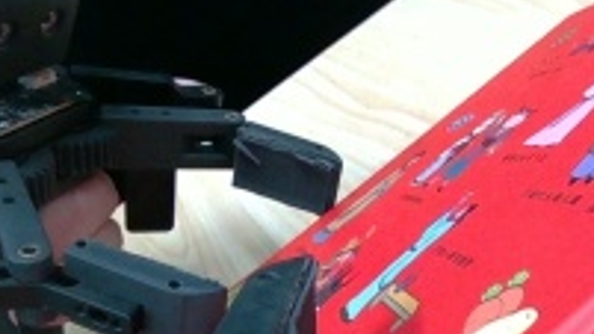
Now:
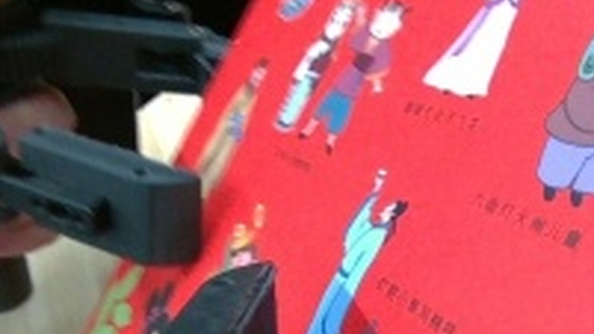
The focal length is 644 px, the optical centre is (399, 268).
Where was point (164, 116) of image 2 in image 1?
[186, 176]
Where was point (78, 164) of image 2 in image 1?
moved
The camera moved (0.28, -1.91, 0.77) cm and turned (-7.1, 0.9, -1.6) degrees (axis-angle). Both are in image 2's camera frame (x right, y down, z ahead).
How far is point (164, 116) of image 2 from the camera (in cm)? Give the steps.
In image 1: (186, 176)
Lens distortion: small
Corrected for the turn = (186, 176) rotated by (7.1, -0.9, 1.6) degrees = (173, 86)
Parallax in y = 86 - 116 = -30 px
Pixels from centre = 86 - 268 = -182 px
Depth = (focal length * move down - pixels from centre * move ahead) / parallax = (644 * (-1.91) - (-182) * 0.77) / (-30) = (-1230.04 - (-140.14)) / (-30) = -1089.9 / (-30) = 36.3 cm
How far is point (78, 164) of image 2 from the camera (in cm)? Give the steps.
In image 1: it moved, so can't triangulate
Estimated depth ~ 13.8 cm
